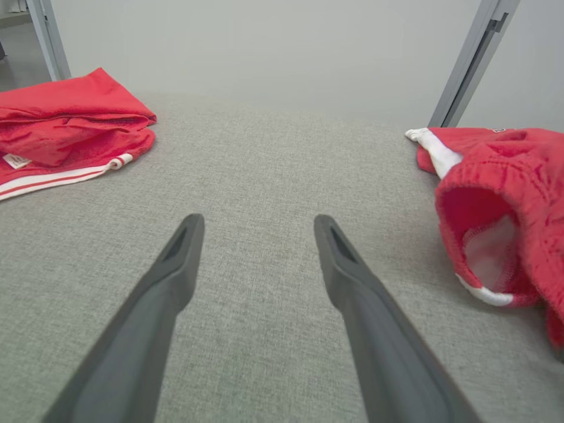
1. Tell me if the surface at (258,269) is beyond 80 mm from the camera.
yes
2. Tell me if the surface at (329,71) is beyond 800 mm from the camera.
no
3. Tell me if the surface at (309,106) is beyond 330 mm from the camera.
yes
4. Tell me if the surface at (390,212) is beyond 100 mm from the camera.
yes
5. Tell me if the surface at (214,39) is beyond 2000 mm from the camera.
no
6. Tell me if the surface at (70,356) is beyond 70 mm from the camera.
yes
